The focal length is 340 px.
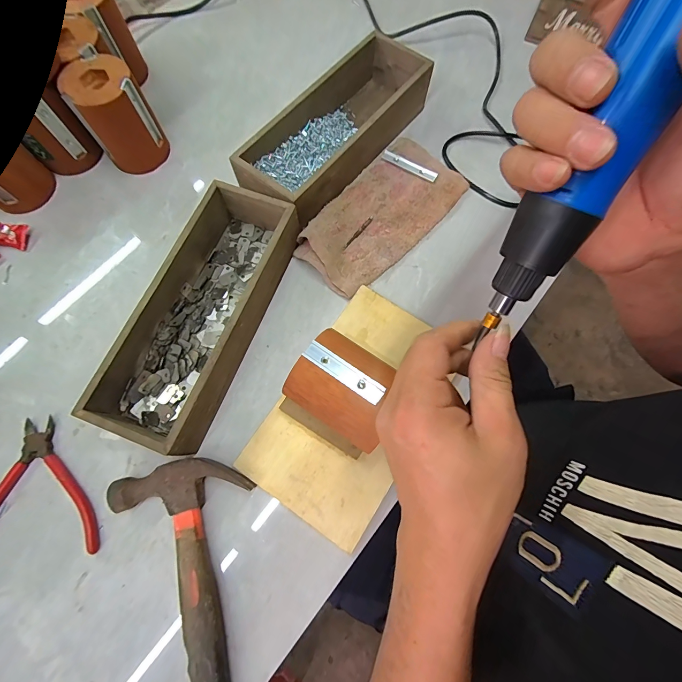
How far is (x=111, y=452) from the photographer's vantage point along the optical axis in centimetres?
35.7

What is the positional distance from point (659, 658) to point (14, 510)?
0.502 metres

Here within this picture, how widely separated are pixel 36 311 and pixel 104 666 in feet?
1.220

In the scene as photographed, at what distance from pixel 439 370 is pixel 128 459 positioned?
0.341m

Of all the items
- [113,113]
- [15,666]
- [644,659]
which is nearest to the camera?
[644,659]

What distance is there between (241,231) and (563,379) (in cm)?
116.9

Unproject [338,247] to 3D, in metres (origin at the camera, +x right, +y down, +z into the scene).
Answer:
(-0.004, -0.114, 0.413)

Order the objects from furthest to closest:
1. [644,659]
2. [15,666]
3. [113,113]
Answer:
[113,113]
[15,666]
[644,659]

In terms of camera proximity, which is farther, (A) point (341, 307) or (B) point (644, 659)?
(A) point (341, 307)

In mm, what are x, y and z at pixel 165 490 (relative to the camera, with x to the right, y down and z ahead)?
(-166, 141, 321)

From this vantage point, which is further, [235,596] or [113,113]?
[113,113]

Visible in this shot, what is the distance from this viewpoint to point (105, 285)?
40.6cm

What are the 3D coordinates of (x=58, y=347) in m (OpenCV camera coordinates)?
(-0.323, 0.008, 0.389)

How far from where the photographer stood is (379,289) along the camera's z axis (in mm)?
413

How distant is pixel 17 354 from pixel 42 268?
110 mm

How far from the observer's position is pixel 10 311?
1.322ft

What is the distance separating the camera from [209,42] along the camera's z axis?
54.6 centimetres

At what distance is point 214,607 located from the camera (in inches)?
11.90

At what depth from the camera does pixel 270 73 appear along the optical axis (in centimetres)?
53.4

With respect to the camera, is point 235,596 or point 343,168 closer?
point 235,596

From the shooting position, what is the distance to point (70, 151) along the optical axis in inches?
17.32

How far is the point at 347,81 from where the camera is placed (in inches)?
18.57

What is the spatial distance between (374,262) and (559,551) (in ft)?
1.060
